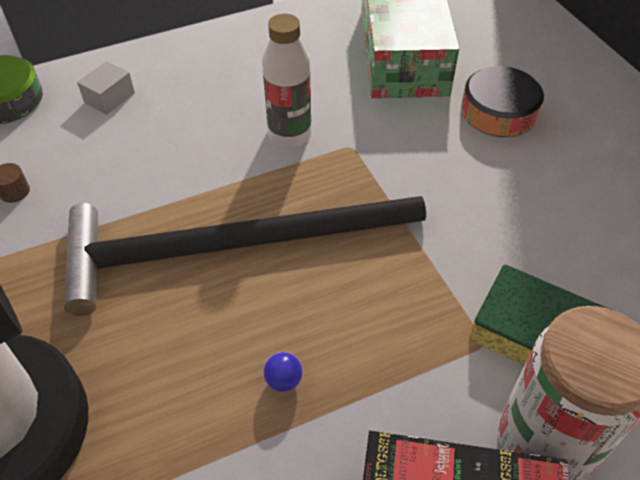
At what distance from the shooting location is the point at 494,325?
566mm

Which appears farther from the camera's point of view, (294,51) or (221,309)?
(294,51)

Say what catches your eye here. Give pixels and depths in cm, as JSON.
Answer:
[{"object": "block", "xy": [106, 87], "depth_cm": 75.8}, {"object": "jar", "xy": [576, 390], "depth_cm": 41.4}]

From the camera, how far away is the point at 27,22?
5.892 ft

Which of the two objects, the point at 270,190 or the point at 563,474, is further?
the point at 270,190

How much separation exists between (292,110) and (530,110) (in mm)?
250

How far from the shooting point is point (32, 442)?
19.81 inches

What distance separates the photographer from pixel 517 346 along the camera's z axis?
0.56 meters

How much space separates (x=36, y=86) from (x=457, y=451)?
1.974ft

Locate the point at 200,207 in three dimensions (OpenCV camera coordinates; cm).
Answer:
(-11.9, -3.2, 68.9)

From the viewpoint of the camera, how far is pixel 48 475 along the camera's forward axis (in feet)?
1.64

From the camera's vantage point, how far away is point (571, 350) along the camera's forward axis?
43.0 centimetres

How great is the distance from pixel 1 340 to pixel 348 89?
1.668 feet

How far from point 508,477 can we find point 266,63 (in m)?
0.43

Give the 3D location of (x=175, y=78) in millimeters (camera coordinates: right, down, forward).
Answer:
(-170, -190, 814)

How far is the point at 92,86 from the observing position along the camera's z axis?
0.76 metres

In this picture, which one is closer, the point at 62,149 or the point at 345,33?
the point at 62,149

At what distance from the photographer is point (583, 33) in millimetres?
865
